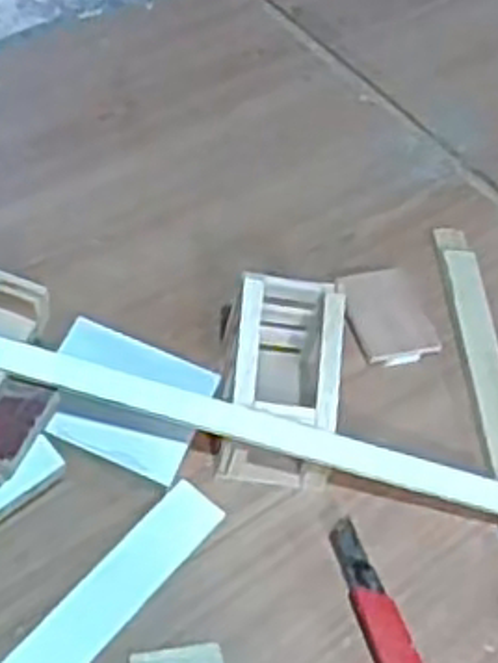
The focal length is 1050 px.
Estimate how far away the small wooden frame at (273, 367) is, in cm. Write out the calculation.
Edge pixels: (293, 279), (269, 484)
Actual size: about 16.0 cm
Size in the image = sqrt((293 - 269)^2 + (484 - 279)^2) = 206 px
Distance from the camera = focal length * actual size / size in the image = 1050 * 16.0 / 206 = 81.6 cm
